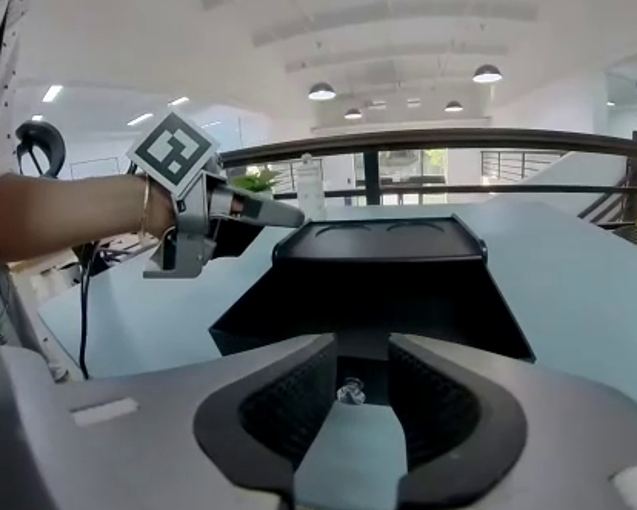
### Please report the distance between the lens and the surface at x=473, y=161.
622 centimeters

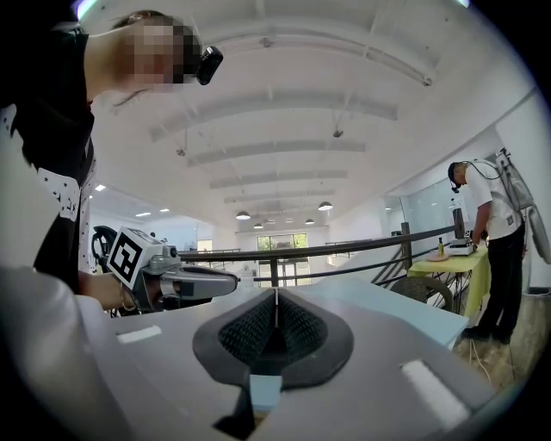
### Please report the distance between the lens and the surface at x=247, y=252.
111 centimeters

